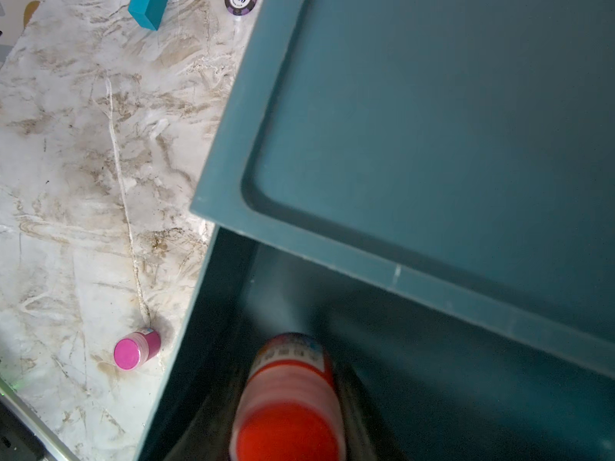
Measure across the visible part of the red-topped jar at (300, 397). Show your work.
Real span ≈ 2.9 cm
Endpoints: (240, 397), (338, 397)
Span in pixels = 338 − 240 = 98 px
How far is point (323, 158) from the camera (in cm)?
6.7
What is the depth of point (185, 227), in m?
0.306
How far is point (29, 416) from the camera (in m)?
0.313
